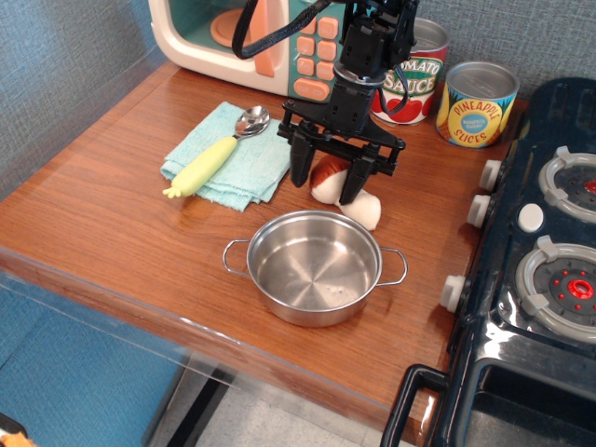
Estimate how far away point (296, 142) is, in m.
0.459
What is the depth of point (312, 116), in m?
0.449
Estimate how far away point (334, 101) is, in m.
0.433
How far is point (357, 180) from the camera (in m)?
0.459
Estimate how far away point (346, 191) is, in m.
0.469
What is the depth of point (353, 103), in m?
0.430
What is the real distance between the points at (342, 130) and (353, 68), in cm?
4.9
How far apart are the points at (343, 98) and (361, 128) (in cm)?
3.5
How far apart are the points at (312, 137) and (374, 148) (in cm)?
5.1
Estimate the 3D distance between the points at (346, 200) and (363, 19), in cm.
14.4
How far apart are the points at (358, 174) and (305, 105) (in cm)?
7.1
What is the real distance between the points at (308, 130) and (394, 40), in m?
0.102
